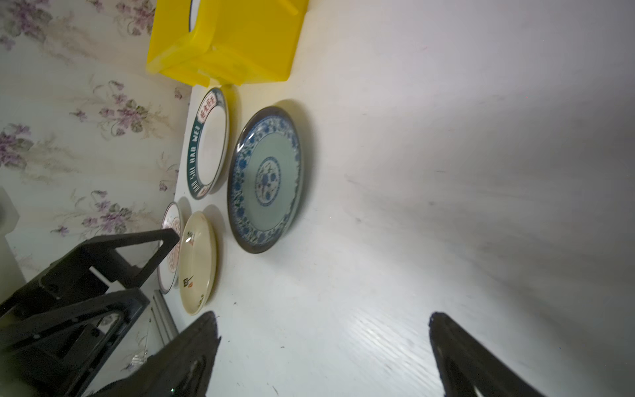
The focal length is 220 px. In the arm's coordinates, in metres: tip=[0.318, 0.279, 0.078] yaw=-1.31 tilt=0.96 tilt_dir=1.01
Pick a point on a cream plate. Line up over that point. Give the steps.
Cream plate: pixel (197, 263)
Spot straight below the gripper: (395, 294)
Error right in the picture ≈ -0.362 m
Error up in the picture ≈ -0.006 m (as if seen from straight overhead; perspective puts the point's pixel above the landing spot)
Picture right, in the arm's axes = (cos(yaw), sin(yaw)) = (cos(-1.31), sin(-1.31)) = (0.258, -0.966)
Picture up, in the arm's axes = (-sin(yaw), cos(yaw)) = (0.966, 0.258)
Move = error right × picture right + error up × picture up = -0.362 × (0.258, -0.966) + (-0.006) × (0.966, 0.258) = (-0.099, 0.348) m
New position = tip + move = (0.318, 0.279) + (-0.099, 0.348) = (0.219, 0.627) m
Length of the move = √((-0.099)² + 0.348²) = 0.362 m
Lined up already (within 0.02 m)? 0.362 ≥ 0.02, so no
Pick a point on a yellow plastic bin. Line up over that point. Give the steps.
Yellow plastic bin: pixel (236, 48)
Spot straight below the gripper: (395, 294)
Error right in the picture ≈ -0.111 m
Error up in the picture ≈ 0.197 m
Picture right, in the arm's axes = (cos(yaw), sin(yaw)) = (cos(-1.31), sin(-1.31)) = (0.258, -0.966)
Picture up, in the arm's axes = (-sin(yaw), cos(yaw)) = (0.966, 0.258)
Move = error right × picture right + error up × picture up = -0.111 × (0.258, -0.966) + 0.197 × (0.966, 0.258) = (0.162, 0.158) m
New position = tip + move = (0.318, 0.279) + (0.162, 0.158) = (0.480, 0.437) m
Length of the move = √(0.162² + 0.158²) = 0.226 m
Lined up already (within 0.02 m)? 0.226 ≥ 0.02, so no
